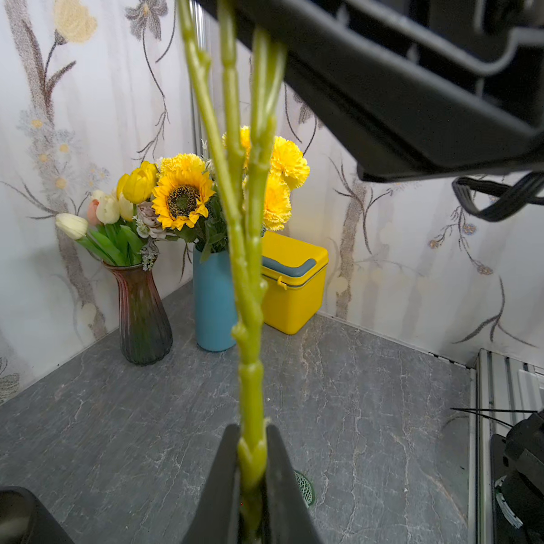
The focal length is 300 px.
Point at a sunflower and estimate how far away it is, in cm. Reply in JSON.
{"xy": [183, 193], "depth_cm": 44.4}
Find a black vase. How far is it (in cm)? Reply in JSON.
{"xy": [7, 516], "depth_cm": 22.0}
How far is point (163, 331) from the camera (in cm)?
60.5
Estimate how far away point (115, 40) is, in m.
0.60
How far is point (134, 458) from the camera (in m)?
0.45
